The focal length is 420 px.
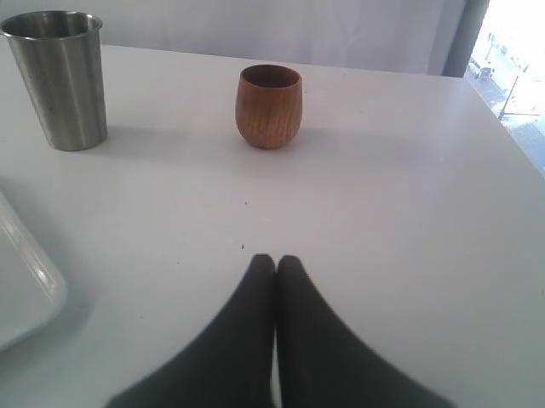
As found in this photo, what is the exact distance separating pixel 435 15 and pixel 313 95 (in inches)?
11.07

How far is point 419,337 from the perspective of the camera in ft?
0.97

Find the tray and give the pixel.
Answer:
[21,285]

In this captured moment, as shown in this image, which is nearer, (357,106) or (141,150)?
(141,150)

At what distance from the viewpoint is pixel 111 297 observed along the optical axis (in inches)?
12.05

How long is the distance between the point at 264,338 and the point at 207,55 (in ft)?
2.30

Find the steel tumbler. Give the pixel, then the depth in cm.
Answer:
[58, 78], 40.1 cm

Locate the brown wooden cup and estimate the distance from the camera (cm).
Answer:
(268,104), 43.5 cm

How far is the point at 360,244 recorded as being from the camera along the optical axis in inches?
14.48

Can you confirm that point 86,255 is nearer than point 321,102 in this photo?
Yes

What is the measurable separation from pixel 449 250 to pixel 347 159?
15.6cm

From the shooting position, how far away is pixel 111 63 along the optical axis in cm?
66.5

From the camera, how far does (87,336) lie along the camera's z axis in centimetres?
28.0

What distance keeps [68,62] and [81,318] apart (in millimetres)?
238

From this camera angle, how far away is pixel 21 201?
38.5 cm

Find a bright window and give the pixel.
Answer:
(511, 59)

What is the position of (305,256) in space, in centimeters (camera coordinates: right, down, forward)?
(2.8, 5.9, 35.2)

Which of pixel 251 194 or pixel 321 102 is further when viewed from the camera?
pixel 321 102

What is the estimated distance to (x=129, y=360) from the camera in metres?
0.27

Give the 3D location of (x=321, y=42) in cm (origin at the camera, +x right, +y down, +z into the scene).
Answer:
(8.8, -25.3, 74.1)

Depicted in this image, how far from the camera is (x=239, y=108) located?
18.22 inches
